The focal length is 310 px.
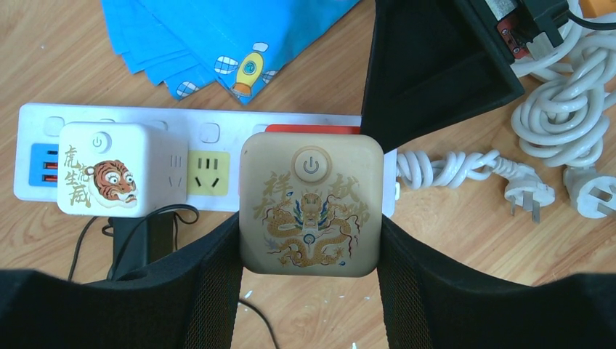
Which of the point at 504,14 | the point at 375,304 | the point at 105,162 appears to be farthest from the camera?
the point at 375,304

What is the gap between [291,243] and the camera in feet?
0.387

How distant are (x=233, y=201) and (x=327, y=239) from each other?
13.9 cm

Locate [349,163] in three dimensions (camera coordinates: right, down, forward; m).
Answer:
(0.013, -0.006, 0.119)

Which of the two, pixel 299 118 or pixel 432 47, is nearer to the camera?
pixel 432 47

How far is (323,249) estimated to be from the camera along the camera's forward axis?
118mm

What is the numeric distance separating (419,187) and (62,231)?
0.308 metres

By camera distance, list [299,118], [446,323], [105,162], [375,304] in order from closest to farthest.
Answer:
[446,323] → [105,162] → [299,118] → [375,304]

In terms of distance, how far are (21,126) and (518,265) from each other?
41.9 cm

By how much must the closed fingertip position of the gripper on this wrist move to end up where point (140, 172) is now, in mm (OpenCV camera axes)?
(-101, -22, 34)

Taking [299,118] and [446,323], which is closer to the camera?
[446,323]

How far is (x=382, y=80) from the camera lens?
0.144m

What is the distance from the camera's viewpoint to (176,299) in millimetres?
71

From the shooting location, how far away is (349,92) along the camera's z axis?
0.887 ft

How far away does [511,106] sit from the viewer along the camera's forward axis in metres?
0.265

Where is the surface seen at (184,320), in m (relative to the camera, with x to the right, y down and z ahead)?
(-0.031, 0.035, 0.076)

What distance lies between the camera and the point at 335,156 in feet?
0.392

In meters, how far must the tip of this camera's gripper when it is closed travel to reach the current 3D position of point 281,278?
0.137

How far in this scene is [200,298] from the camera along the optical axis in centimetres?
8.6

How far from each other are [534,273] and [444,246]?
0.078 m

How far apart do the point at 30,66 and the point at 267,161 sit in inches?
11.89

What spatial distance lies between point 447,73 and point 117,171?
184 millimetres

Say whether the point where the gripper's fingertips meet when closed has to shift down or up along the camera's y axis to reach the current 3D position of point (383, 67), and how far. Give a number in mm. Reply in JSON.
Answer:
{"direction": "up", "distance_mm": 68}

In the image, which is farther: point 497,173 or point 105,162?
point 497,173

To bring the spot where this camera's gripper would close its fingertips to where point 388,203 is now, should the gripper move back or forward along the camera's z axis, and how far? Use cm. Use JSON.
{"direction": "forward", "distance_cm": 8.8}

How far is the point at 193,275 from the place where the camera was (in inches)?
3.19

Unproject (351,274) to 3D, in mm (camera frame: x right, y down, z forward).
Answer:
(15, 37, 119)
